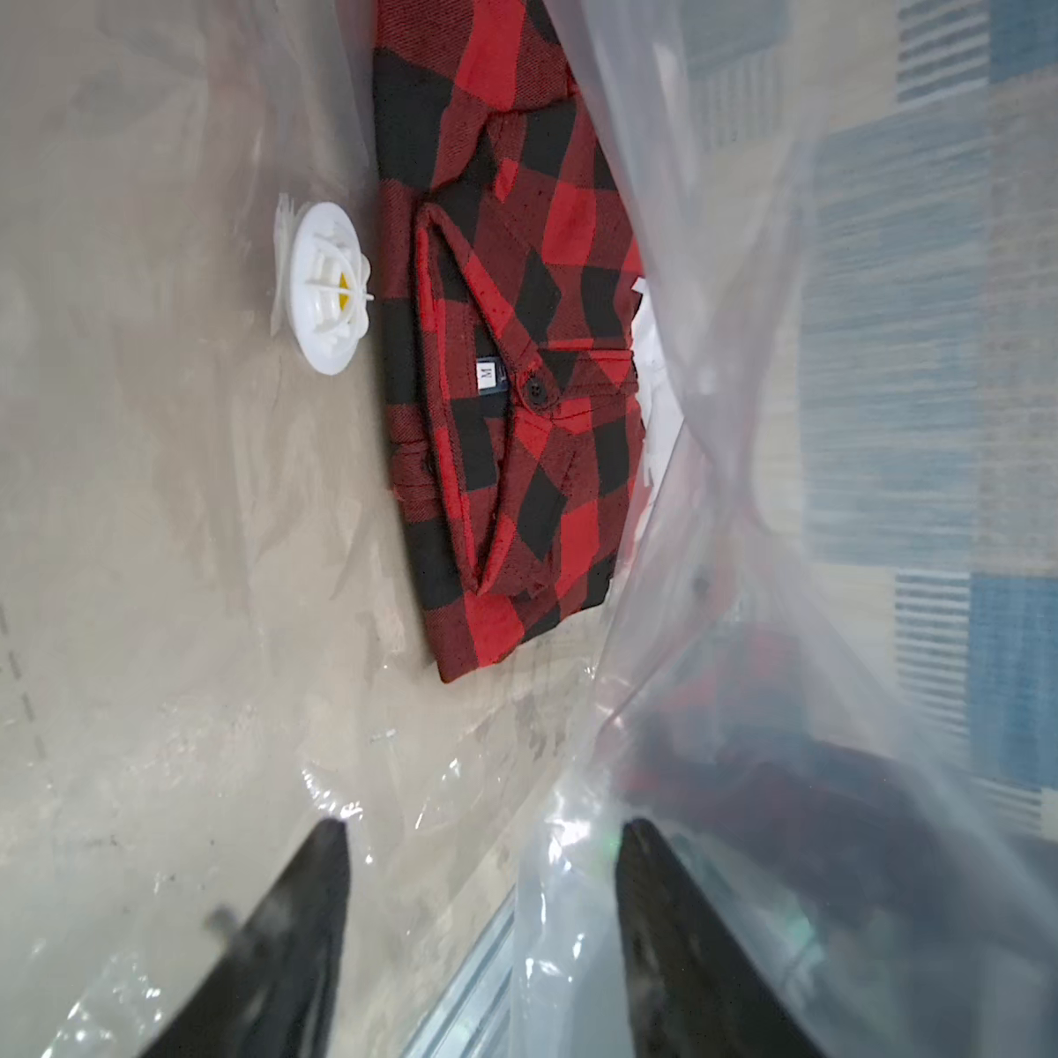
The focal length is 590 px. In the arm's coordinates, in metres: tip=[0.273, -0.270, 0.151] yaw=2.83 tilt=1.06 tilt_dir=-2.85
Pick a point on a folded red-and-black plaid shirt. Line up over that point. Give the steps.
Folded red-and-black plaid shirt: pixel (497, 367)
Where the gripper would land: (115, 717)
Gap right in the image ≈ 0.151 m
Gap up in the image ≈ 0.126 m
Image right, in the arm's axes = (cos(yaw), sin(yaw)) = (cos(2.83), sin(2.83)) = (-0.952, 0.307)
Image up, in the arm's axes = (-sin(yaw), cos(yaw)) = (-0.307, -0.952)
Move = gap right · image right + gap up · image up = 0.151 · (-0.952, 0.307) + 0.126 · (-0.307, -0.952) = (-0.182, -0.074) m
New position = tip + move = (0.273, -0.270) + (-0.182, -0.074) = (0.091, -0.344) m
Length of the move = √((-0.182)² + (-0.074)²) = 0.196 m
Lined up before moving (within 0.02 m)? 0.196 ≥ 0.02, so no
